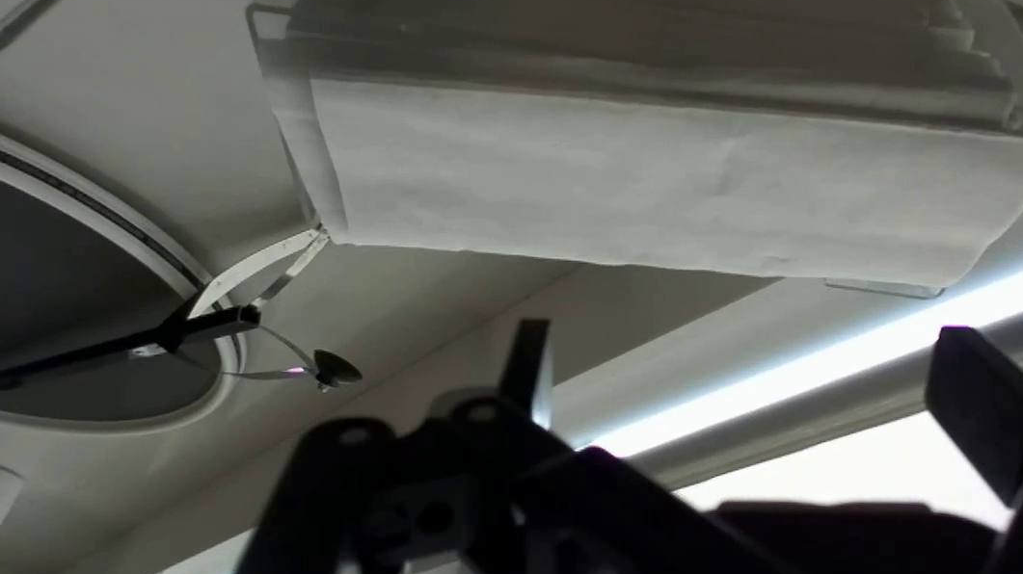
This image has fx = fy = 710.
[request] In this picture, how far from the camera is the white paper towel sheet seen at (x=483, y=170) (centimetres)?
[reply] Around 23.8 cm.
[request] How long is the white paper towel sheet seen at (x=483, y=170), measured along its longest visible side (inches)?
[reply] It's about 9.8 in long.
